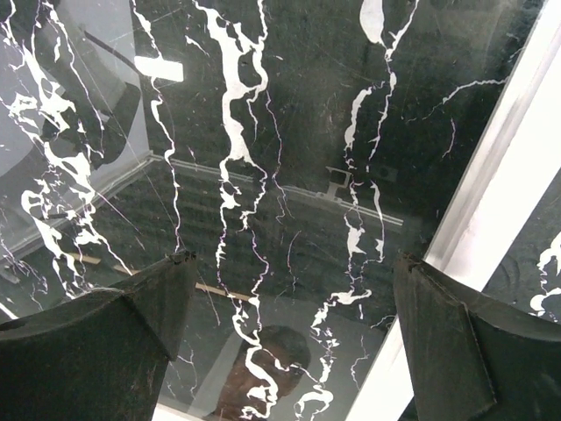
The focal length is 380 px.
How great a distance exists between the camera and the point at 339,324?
0.712 feet

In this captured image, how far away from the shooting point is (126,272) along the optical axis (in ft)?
0.825

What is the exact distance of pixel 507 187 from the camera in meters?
0.134

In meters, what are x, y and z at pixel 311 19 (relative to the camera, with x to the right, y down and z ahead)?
(0.011, -0.069, 0.137)

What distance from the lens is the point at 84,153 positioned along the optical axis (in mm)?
207

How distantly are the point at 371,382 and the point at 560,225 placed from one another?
5.71 inches

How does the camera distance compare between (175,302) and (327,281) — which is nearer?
(175,302)

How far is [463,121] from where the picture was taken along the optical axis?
138 millimetres

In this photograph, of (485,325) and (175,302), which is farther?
(175,302)

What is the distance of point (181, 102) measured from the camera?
0.173 metres

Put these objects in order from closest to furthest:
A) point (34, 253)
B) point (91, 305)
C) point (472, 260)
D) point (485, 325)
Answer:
point (485, 325)
point (91, 305)
point (472, 260)
point (34, 253)

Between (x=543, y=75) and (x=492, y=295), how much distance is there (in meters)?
0.104

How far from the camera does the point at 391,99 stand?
0.467 ft

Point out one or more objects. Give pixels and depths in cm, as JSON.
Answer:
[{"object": "pane", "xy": [290, 263], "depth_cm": 20.3}]

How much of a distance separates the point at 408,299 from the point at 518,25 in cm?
9.7

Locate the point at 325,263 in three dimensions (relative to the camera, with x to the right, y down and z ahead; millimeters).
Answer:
(24, 27, 196)

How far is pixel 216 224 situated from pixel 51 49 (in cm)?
10.9

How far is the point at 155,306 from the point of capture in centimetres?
11.2
